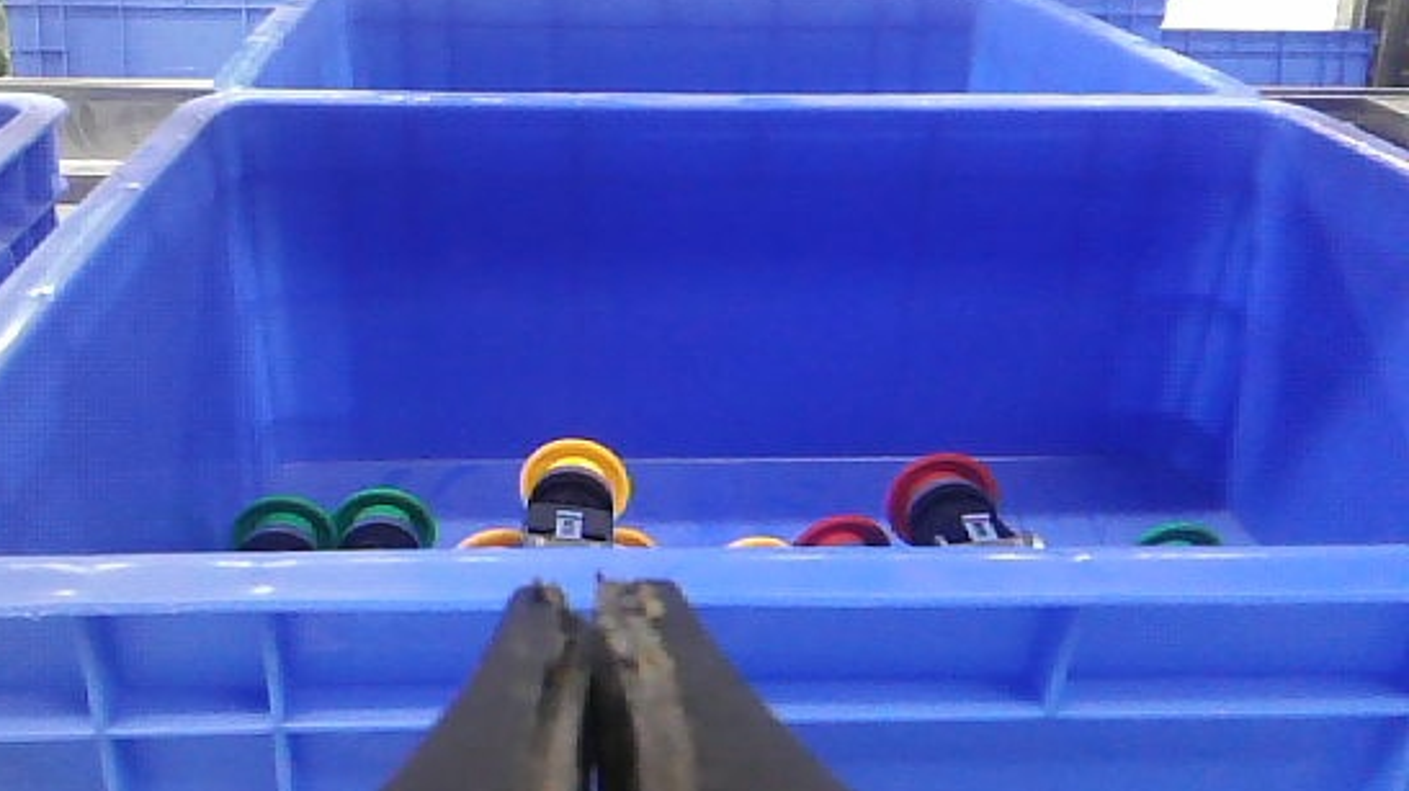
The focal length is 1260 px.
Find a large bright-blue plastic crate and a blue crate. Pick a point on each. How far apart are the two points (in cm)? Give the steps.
Large bright-blue plastic crate: at (1137, 302), depth: about 52.8 cm
Blue crate: at (354, 32), depth: about 77.2 cm
Gap in the image plane: about 41.2 cm
Depth gap = 77.2 - 52.8 = 24.4 cm
Total distance = sqrt(gap in the image plane^2 + depth gap^2) = sqrt(41.2^2 + 24.4^2) = 47.9 cm
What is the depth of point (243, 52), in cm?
57.2
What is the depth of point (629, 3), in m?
0.78
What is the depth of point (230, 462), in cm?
46.9
